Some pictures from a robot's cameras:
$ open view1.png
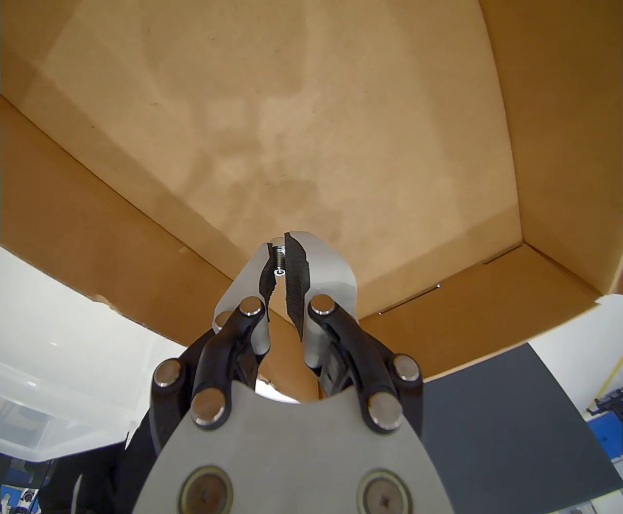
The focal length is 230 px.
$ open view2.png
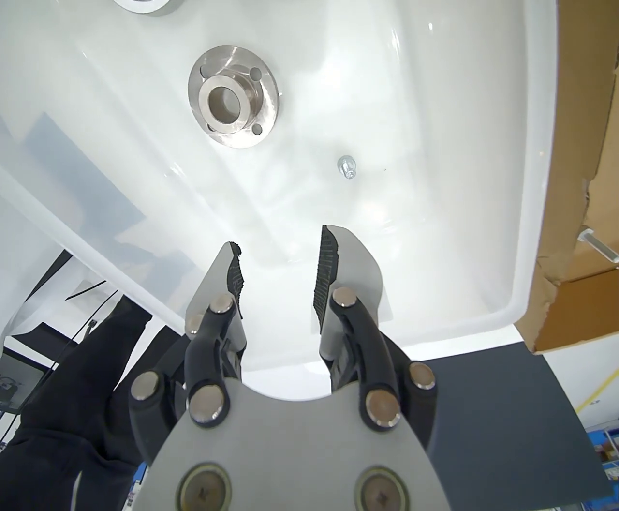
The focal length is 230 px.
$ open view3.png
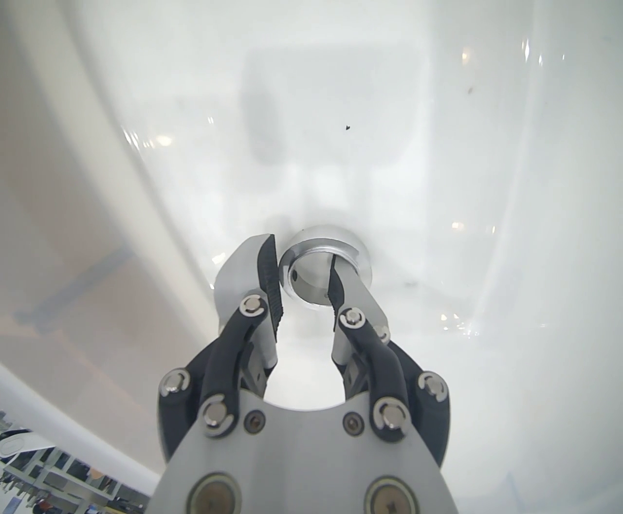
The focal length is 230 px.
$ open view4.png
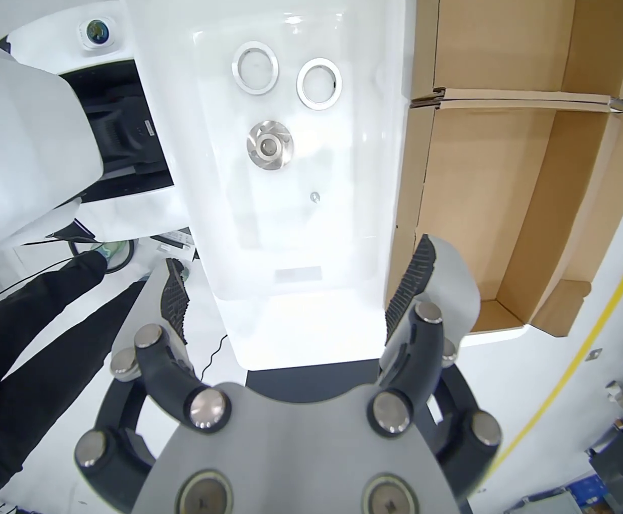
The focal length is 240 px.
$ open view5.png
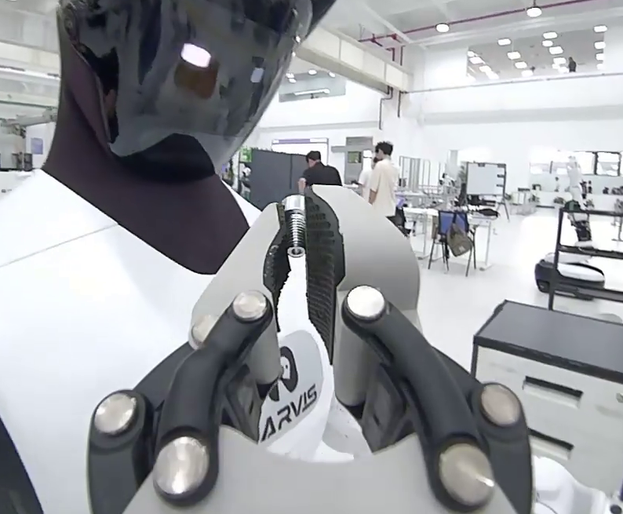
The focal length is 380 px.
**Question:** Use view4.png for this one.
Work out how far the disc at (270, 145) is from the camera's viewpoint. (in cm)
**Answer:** 28.3 centimeters

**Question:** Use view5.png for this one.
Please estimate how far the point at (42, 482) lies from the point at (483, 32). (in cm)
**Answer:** 732.1 centimeters

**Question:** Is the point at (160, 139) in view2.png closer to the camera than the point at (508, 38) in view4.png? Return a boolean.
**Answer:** true

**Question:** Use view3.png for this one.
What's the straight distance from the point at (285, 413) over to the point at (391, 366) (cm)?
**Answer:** 3.4 centimeters

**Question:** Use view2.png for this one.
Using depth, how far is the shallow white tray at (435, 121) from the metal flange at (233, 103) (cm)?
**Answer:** 12.9 centimeters

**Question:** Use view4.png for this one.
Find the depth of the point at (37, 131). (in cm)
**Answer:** 21.8 centimeters

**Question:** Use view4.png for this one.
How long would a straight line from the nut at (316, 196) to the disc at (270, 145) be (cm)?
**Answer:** 8.5 centimeters

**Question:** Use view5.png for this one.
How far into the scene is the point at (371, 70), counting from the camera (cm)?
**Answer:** 618.0 centimeters

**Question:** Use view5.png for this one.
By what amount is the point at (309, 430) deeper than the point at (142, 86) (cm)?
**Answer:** 6.3 centimeters

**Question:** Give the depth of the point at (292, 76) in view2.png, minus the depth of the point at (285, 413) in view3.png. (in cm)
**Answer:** 7.6 centimeters

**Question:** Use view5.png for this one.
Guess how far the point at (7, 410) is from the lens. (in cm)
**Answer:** 19.2 centimeters

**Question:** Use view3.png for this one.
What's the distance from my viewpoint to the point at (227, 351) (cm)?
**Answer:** 7.4 centimeters

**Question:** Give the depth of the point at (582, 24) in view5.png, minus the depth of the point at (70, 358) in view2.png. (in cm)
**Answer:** 438.3 centimeters

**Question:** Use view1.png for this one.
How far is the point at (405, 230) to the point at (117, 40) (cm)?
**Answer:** 18.6 centimeters

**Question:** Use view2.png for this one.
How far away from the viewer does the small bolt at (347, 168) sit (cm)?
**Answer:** 16.8 centimeters

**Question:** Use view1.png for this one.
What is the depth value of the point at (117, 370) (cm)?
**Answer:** 26.4 centimeters

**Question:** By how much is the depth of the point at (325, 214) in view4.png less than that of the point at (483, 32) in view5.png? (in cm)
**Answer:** 537.4 centimeters

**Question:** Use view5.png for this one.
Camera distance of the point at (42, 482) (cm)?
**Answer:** 19.7 centimeters

